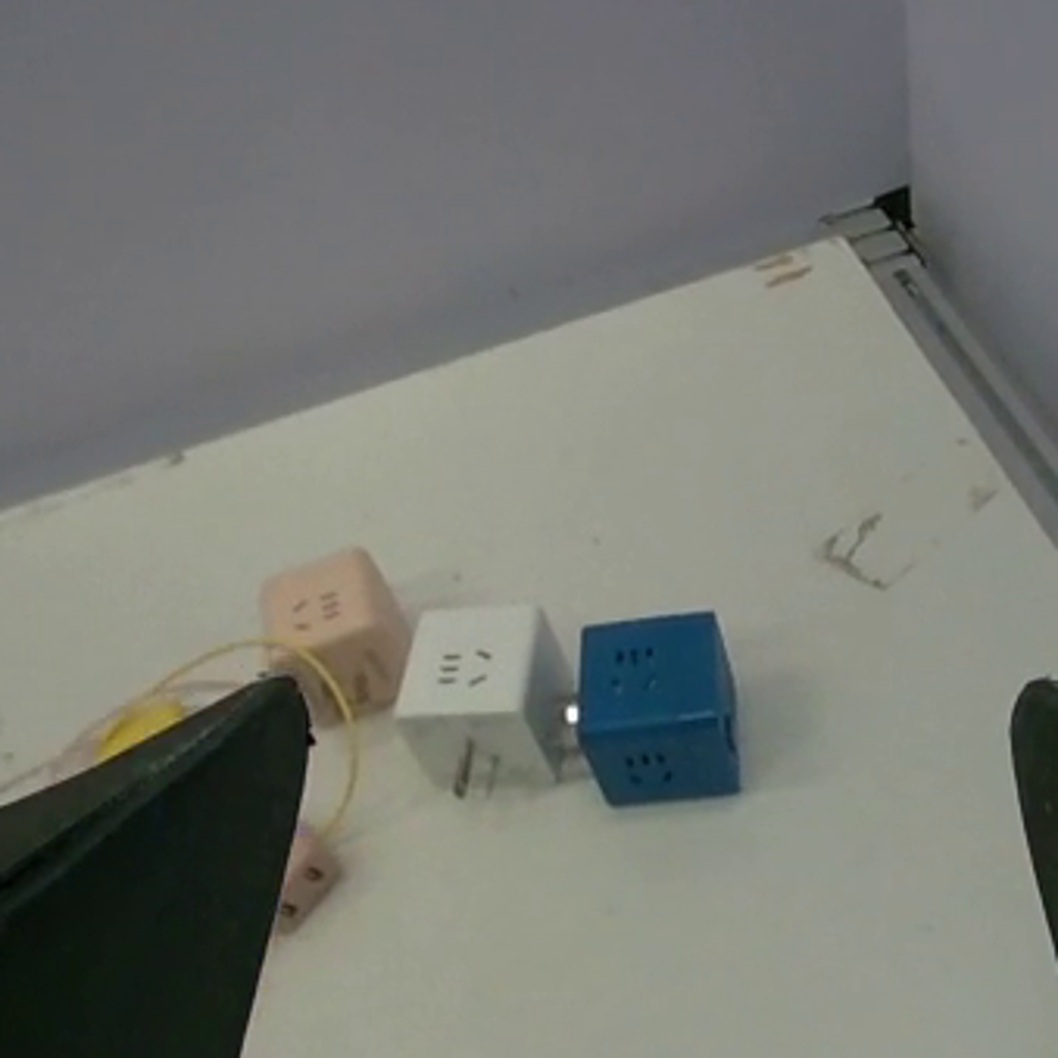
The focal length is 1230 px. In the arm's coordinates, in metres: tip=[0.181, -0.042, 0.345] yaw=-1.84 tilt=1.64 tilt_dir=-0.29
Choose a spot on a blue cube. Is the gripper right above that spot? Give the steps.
Blue cube: pixel (656, 706)
Spot straight below the gripper: below the picture
Gap right in the picture ≈ -0.060 m
Gap up in the picture ≈ 0.212 m
Picture right, in the arm's axes = (cos(yaw), sin(yaw)) = (cos(-1.84), sin(-1.84)) = (-0.266, -0.964)
Picture up, in the arm's axes = (-sin(yaw), cos(yaw)) = (0.964, -0.266)
Move = gap right * picture right + gap up * picture up = -0.060 * (-0.266, -0.964) + 0.212 * (0.964, -0.266) = (0.220, 0.001) m
Goal = tip + move = (0.181, -0.042) + (0.220, 0.001) = (0.401, -0.041) m
Length of the move = sqrt(0.220^2 + 0.001^2) = 0.220 m
Lined up (within 0.02 m)? 0.220 >= 0.02, so no
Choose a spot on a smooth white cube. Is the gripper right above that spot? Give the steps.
Smooth white cube: pixel (475, 688)
Spot straight below the gripper: below the picture
Gap right in the picture ≈ -0.139 m
Gap up in the picture ≈ 0.231 m
Picture right, in the arm's axes = (cos(yaw), sin(yaw)) = (cos(-1.84), sin(-1.84)) = (-0.266, -0.964)
Picture up, in the arm's axes = (-sin(yaw), cos(yaw)) = (0.964, -0.266)
Move = gap right * picture right + gap up * picture up = -0.139 * (-0.266, -0.964) + 0.231 * (0.964, -0.266) = (0.260, 0.073) m
Goal = tip + move = (0.181, -0.042) + (0.260, 0.073) = (0.441, 0.031) m
Length of the move = sqrt(0.260^2 + 0.073^2) = 0.270 m
Lined up (within 0.02 m)? 0.270 >= 0.02, so no
